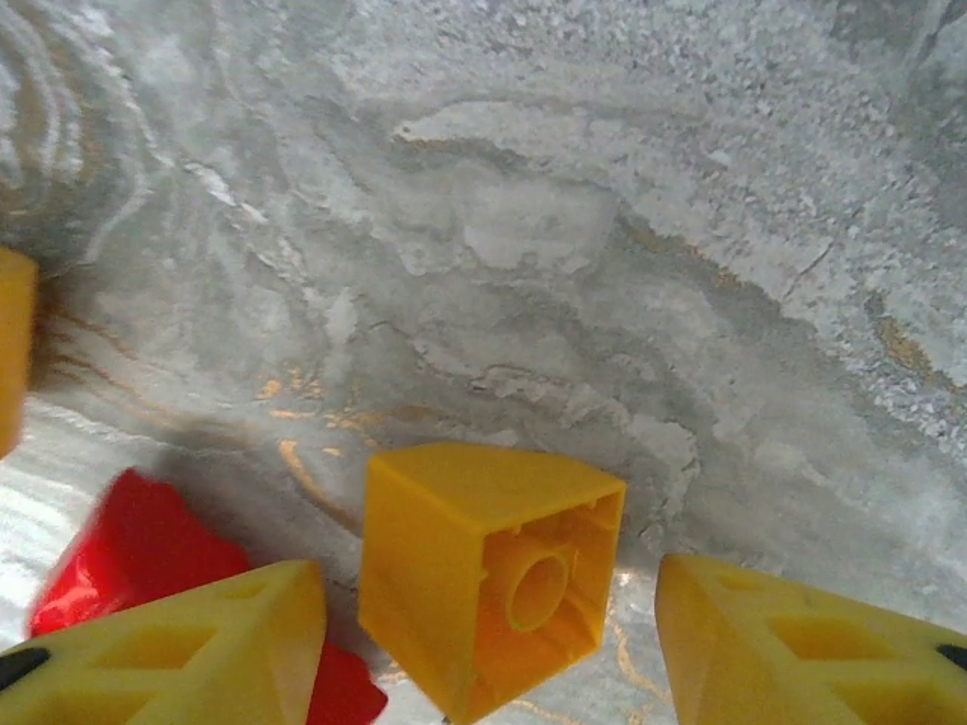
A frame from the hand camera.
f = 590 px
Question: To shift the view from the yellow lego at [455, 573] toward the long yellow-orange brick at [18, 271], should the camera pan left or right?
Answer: Left.

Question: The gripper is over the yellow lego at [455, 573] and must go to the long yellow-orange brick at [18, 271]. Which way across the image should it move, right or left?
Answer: Left.

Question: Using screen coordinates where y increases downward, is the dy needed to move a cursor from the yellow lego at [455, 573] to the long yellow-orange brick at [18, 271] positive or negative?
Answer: Negative.

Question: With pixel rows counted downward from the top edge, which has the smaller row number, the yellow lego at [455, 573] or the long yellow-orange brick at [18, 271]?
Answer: The long yellow-orange brick.

